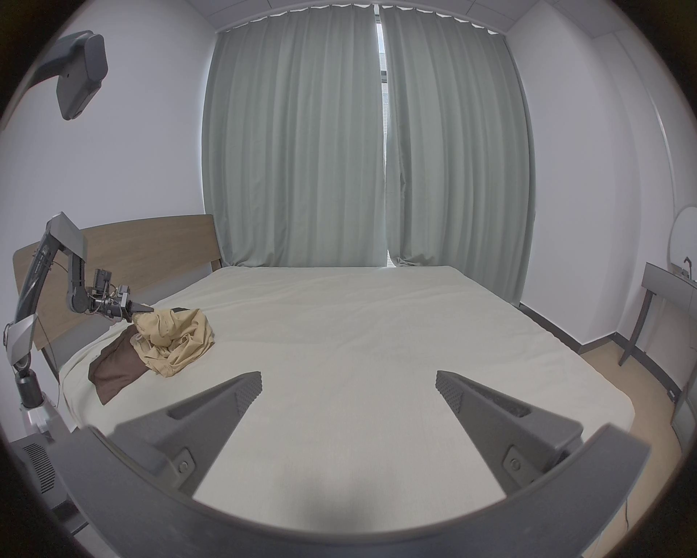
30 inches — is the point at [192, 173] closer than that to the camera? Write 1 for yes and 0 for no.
0
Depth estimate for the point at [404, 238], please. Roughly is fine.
Around 56 inches.
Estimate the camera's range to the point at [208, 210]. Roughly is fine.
It's about 52 inches away.
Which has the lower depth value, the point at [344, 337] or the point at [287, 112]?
The point at [344, 337].
